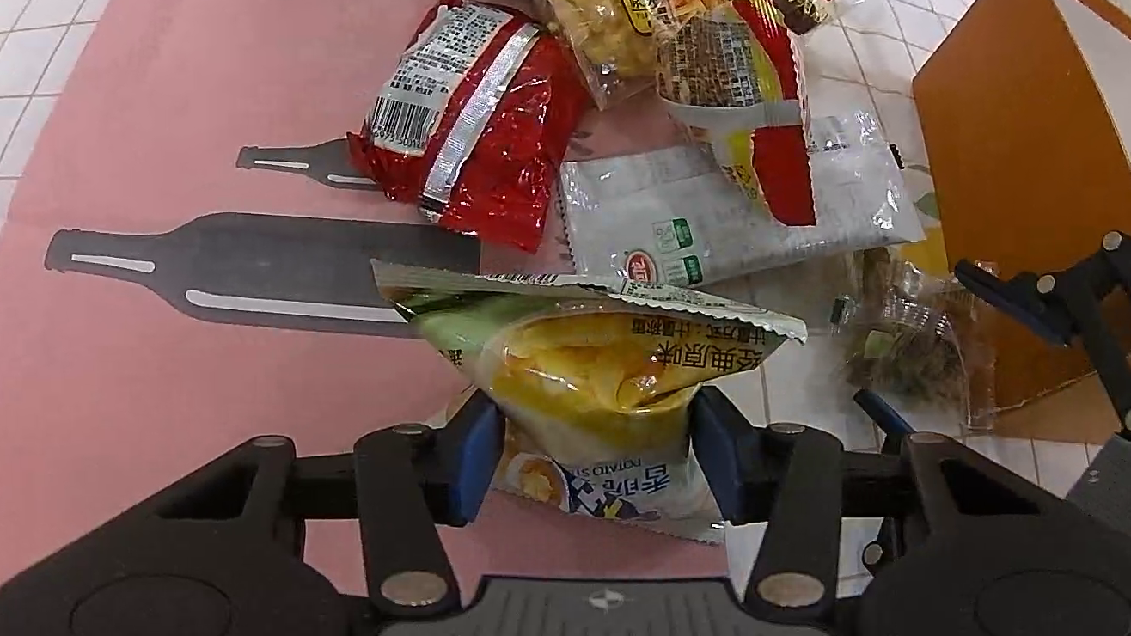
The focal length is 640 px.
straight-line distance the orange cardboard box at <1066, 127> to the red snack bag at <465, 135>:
23.8 centimeters
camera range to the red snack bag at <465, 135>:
21.9 centimeters
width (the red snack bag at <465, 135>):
7.3 centimeters
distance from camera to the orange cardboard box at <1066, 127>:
20.9 centimeters
